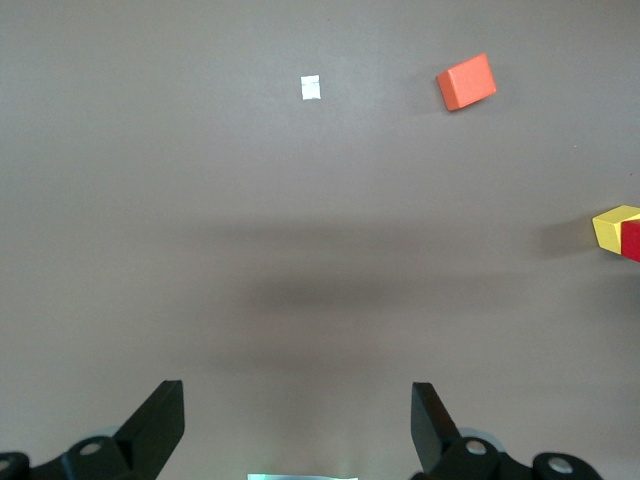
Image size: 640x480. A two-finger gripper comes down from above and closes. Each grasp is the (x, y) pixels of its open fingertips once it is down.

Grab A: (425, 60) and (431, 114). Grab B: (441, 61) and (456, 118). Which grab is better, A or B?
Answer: B

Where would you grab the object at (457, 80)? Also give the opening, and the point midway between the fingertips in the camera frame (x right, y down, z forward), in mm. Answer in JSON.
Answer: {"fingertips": [[447, 56], [466, 116]], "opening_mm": 80, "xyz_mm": [174, -204, 500]}

